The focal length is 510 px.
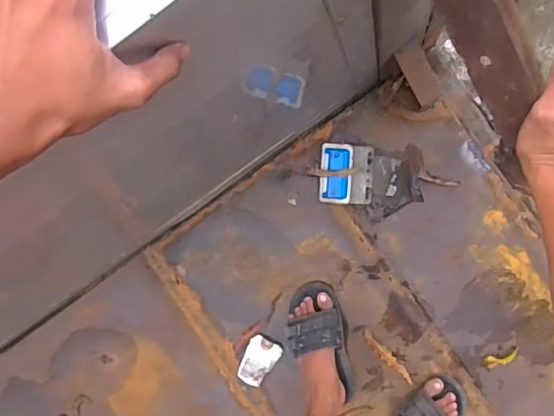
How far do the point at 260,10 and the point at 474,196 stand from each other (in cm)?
74.7

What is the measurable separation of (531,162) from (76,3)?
0.377 m

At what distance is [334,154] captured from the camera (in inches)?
40.50

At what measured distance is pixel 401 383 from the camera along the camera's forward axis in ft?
3.500

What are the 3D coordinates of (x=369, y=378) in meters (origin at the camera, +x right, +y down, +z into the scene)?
(0.201, 0.362, 1.089)

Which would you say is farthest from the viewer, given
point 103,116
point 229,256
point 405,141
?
point 229,256

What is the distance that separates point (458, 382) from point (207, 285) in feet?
1.868

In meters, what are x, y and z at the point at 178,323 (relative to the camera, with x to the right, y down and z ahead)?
(-0.206, 0.247, 1.155)

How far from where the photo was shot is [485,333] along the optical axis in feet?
3.349

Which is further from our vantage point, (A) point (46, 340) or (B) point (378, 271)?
(A) point (46, 340)

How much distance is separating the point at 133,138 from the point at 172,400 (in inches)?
22.43

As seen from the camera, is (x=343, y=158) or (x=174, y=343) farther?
(x=174, y=343)

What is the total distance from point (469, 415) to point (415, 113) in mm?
636

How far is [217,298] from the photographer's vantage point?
44.63 inches

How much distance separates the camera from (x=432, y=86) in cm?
88.0

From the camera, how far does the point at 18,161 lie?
0.955ft

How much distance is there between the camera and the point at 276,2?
15.60 inches

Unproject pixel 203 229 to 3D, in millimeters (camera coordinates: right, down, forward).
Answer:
(-152, 43, 1118)

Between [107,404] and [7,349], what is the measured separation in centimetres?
24.8

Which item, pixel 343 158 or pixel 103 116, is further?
pixel 343 158

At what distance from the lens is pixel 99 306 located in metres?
1.184

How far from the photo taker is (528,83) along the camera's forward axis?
0.401 metres

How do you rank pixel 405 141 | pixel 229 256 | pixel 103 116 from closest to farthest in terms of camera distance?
1. pixel 103 116
2. pixel 405 141
3. pixel 229 256
